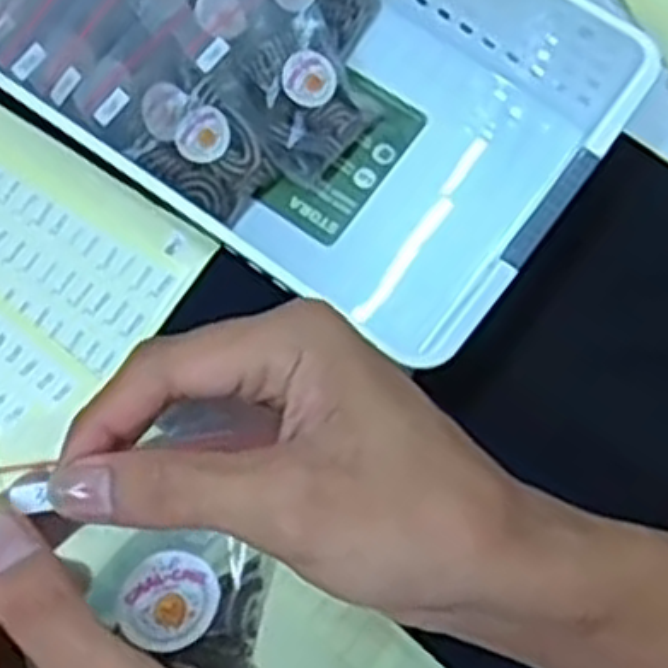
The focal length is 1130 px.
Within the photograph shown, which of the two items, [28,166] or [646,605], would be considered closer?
[646,605]

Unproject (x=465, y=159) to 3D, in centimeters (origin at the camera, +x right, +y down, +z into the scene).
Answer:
(7.3, -9.8, 65.2)

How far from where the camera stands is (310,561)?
0.270m

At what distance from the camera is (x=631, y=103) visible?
0.592 metres

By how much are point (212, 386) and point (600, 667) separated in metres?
0.132

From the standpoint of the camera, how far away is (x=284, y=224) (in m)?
0.621

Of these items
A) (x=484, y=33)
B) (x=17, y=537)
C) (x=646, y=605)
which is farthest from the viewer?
(x=484, y=33)

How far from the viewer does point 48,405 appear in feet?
1.656

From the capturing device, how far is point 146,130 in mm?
584

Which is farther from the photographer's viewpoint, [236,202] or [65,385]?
[236,202]

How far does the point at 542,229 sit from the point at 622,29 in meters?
0.118

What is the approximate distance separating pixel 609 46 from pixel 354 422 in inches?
14.92

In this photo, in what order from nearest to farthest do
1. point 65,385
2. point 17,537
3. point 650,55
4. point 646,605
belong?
point 17,537, point 646,605, point 65,385, point 650,55

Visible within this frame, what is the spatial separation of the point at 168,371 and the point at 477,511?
86mm

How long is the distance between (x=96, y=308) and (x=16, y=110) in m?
0.114

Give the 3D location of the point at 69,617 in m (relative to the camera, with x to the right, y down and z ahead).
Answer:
(-0.065, 0.069, 0.268)

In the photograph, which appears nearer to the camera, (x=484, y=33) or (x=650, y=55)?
(x=650, y=55)

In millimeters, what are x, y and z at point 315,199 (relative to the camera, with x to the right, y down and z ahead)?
(-11, -74, 625)

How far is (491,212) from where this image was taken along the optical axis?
633 millimetres

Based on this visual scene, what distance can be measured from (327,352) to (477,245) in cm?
34.7

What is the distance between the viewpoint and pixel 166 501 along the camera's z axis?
275 mm

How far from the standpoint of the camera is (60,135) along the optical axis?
54.7cm

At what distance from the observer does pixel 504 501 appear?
28.4 centimetres
